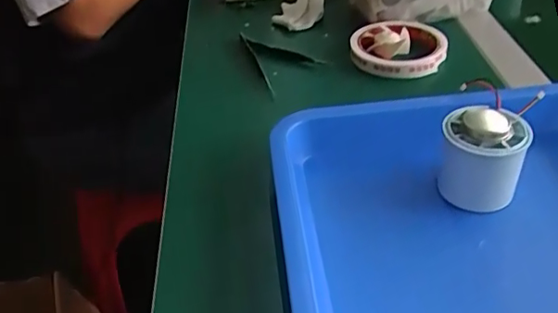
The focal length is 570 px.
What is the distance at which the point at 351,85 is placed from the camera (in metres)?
0.559

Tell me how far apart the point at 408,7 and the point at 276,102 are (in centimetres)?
19.0

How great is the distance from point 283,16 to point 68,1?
0.800 feet

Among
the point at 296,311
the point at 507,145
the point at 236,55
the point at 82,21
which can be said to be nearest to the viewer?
the point at 296,311

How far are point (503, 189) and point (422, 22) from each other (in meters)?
0.278

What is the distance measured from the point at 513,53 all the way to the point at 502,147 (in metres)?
0.359

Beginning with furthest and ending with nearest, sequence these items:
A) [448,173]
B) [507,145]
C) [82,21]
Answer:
1. [82,21]
2. [448,173]
3. [507,145]

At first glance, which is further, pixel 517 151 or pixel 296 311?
pixel 517 151

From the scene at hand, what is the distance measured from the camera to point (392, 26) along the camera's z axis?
1.886 ft

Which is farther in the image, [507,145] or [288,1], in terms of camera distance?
[288,1]

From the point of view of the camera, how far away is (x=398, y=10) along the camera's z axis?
1.953 feet

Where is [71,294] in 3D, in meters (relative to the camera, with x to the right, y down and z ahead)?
(-0.291, 0.195, 0.798)

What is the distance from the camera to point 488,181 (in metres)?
0.372

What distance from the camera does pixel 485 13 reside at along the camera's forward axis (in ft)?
2.049

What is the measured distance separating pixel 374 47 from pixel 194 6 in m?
0.268

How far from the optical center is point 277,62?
0.570 m

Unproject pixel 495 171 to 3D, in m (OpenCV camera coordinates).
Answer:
(0.139, 0.010, 0.363)

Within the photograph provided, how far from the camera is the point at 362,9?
0.602 metres

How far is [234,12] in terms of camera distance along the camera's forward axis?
2.190ft

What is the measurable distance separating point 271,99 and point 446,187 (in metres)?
0.187

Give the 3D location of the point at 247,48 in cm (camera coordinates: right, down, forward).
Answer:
(-3.2, -11.2, 59.0)

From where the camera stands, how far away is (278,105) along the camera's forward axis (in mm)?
516

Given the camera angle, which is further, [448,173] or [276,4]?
[276,4]
